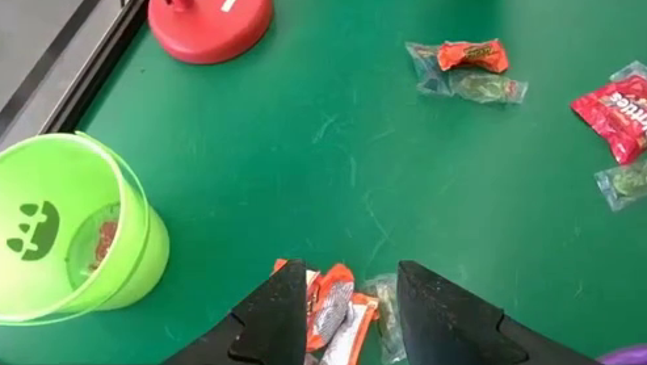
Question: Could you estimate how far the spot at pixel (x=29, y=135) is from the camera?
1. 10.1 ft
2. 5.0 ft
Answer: 2

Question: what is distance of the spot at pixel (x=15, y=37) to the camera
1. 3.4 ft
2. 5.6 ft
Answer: 2

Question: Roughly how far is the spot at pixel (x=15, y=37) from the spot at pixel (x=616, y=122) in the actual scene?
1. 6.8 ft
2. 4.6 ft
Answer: 1

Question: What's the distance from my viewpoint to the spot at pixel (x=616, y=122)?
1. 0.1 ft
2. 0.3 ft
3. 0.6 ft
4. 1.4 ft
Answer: 4

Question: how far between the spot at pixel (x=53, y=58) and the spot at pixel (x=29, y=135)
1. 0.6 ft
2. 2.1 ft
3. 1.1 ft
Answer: 3

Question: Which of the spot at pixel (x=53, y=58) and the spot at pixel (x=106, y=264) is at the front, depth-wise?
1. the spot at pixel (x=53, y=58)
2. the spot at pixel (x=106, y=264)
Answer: 2

